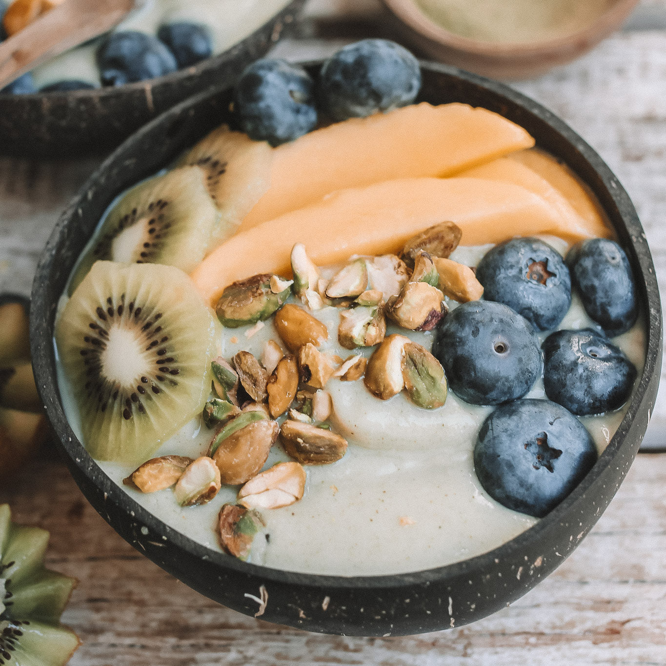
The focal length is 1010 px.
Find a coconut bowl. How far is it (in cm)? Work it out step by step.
Location: (352, 593)
Edge pixels: (40, 276), (599, 514)
Size in the image = √((599 - 40)² + (514 - 276)²) = 608 px
Physical size ≈ 11.4 cm
Distance = focal length · physical size / size in the image = 1010 · 11.4 / 608 = 18.9 cm
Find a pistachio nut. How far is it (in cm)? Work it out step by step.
Location: (249, 301)
Edge pixels: (217, 313), (289, 286)
Size in the image = √((289 - 217)² + (313 - 286)²) = 77 px
Physical size ≈ 1.6 cm
Distance = focal length · physical size / size in the image = 1010 · 1.6 / 77 = 21.0 cm
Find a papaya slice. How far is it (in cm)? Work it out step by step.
Location: (384, 224)
Edge pixels: (194, 271), (584, 228)
Size in the image = √((584 - 194)² + (271 - 228)²) = 392 px
Physical size ≈ 8.3 cm
Distance = focal length · physical size / size in the image = 1010 · 8.3 / 392 = 21.4 cm
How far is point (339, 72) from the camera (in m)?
0.227
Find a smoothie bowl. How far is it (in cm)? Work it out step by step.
Location: (352, 344)
Edge pixels: (35, 339), (660, 353)
Size in the image = √((660 - 35)² + (353 - 339)²) = 625 px
Physical size ≈ 12.6 cm
Distance = focal length · physical size / size in the image = 1010 · 12.6 / 625 = 20.4 cm
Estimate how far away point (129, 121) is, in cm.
25.6
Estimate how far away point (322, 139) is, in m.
0.231
